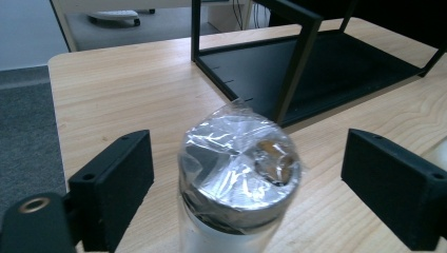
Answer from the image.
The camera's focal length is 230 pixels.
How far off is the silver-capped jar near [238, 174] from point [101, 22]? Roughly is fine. 96 inches.
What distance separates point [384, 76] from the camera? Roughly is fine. 16 inches.
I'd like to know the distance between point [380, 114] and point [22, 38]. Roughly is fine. 65 inches.
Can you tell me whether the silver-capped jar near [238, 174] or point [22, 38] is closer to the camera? The silver-capped jar near [238, 174].
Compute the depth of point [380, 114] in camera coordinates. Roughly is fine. 13 inches.
